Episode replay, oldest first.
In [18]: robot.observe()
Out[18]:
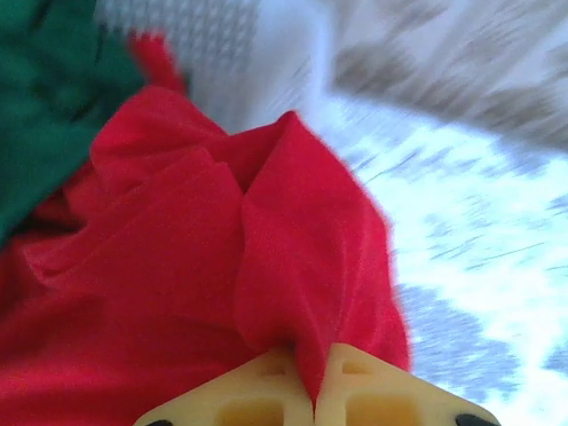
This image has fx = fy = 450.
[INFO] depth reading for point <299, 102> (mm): 277
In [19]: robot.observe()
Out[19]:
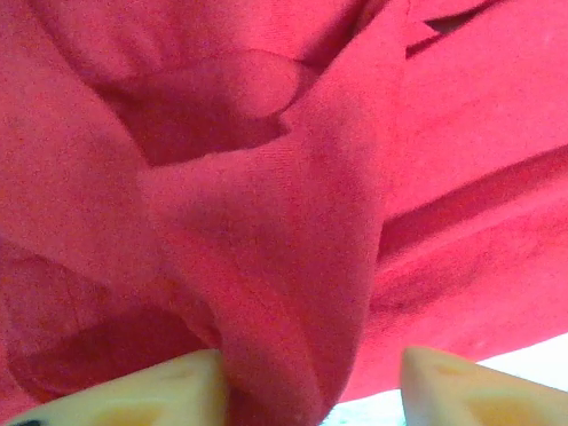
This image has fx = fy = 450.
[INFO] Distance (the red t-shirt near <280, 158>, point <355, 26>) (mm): 44
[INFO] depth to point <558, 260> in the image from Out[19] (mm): 141
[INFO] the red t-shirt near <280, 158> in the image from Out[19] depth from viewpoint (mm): 116
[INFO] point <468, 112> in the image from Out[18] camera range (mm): 419
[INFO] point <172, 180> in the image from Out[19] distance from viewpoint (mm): 115
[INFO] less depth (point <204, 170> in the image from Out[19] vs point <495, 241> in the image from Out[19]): point <204, 170> in the image from Out[19]
